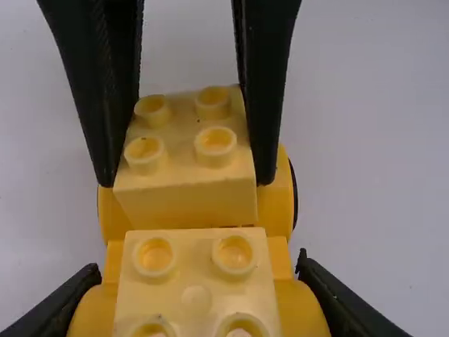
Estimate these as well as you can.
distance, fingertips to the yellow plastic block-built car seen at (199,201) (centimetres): 3.5
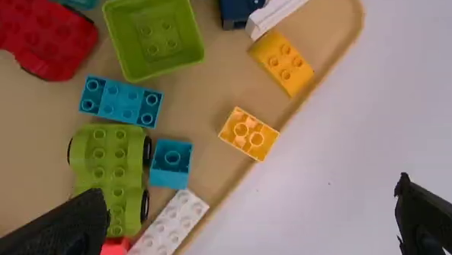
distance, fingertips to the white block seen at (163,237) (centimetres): 21.0
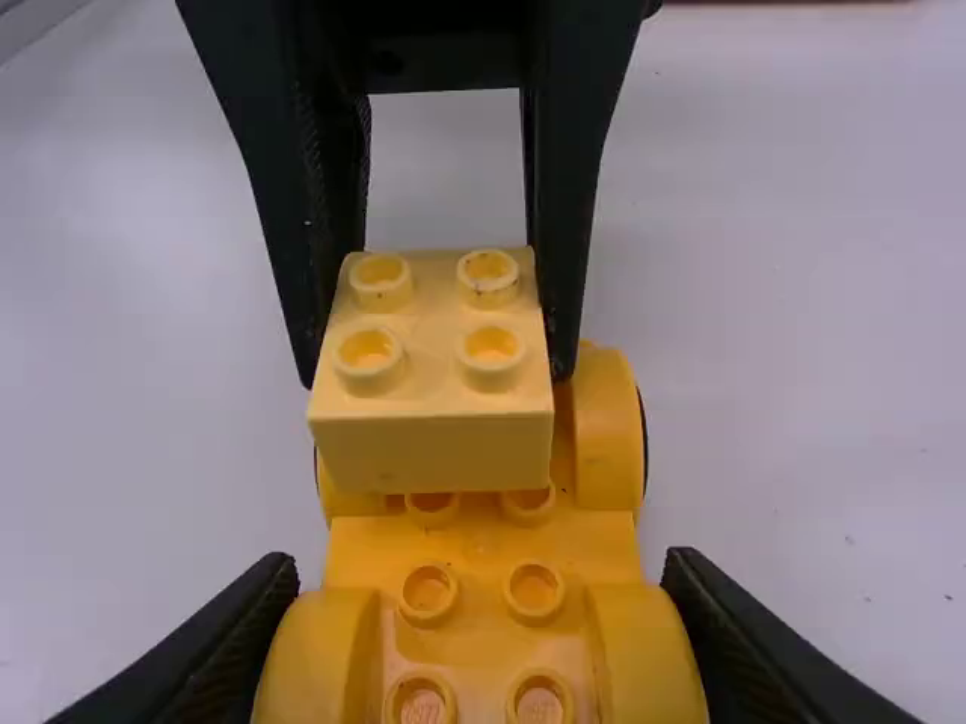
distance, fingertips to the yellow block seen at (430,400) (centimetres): 3.6
